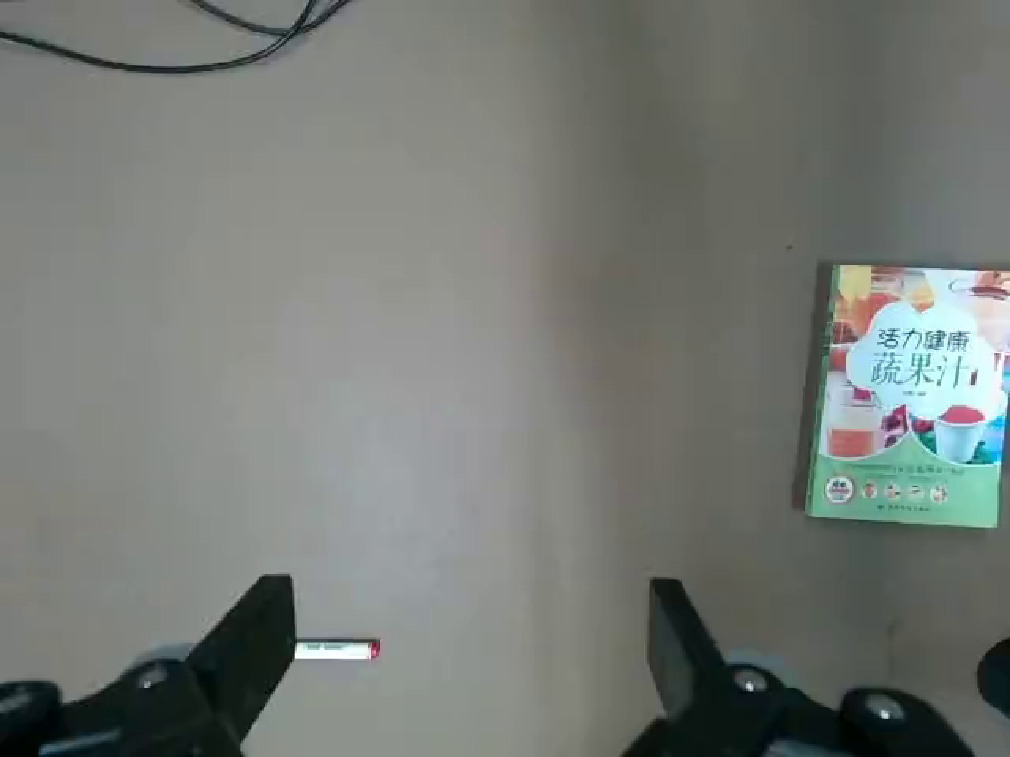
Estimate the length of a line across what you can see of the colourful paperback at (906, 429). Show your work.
True size ≈ 23.8 cm
Edges: (900, 522), (918, 269)
Size in pixels = sqrt((918 - 900)^2 + (522 - 269)^2) = 254 px
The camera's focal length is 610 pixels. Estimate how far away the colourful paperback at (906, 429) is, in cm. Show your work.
Depth = focal length * true size / size in pixels = 610 * 23.8 / 254 = 57.2 cm
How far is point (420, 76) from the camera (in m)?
0.54
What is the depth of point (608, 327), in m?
0.57
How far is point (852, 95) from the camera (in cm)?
54.4
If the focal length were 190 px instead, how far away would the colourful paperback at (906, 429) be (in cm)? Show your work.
Depth = focal length * true size / size in pixels = 190 * 23.8 / 254 = 17.8 cm
